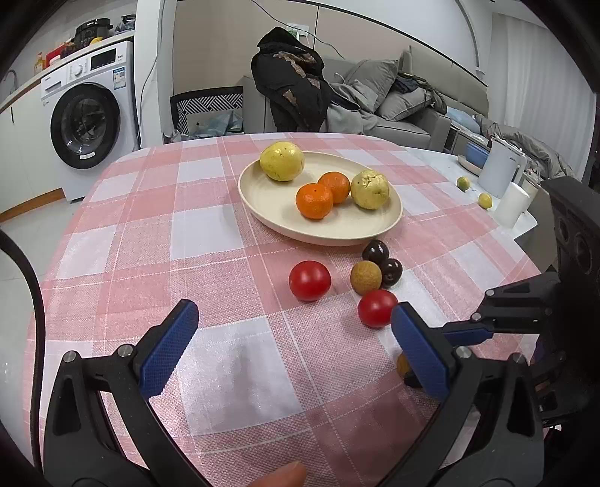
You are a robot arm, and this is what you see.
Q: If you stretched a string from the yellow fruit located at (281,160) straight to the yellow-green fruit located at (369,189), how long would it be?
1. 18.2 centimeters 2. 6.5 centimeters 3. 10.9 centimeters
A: 3. 10.9 centimeters
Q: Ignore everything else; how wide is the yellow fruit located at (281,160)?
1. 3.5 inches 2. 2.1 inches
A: 2. 2.1 inches
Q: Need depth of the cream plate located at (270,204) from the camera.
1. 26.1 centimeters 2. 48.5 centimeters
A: 1. 26.1 centimeters
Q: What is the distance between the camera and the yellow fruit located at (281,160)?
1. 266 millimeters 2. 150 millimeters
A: 1. 266 millimeters
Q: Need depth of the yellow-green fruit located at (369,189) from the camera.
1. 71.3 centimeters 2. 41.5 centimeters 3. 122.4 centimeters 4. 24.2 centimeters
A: 4. 24.2 centimeters
